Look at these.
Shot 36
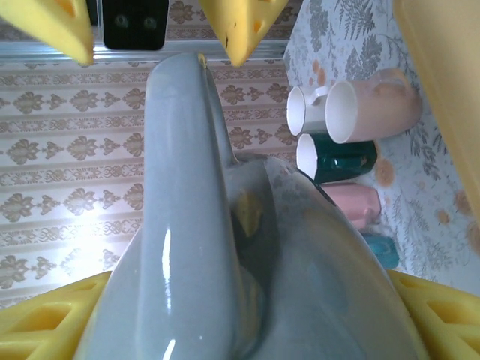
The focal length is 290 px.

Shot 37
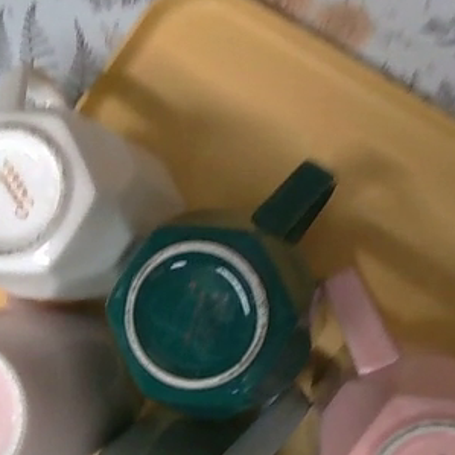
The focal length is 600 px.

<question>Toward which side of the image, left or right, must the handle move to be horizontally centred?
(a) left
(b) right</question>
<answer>a</answer>
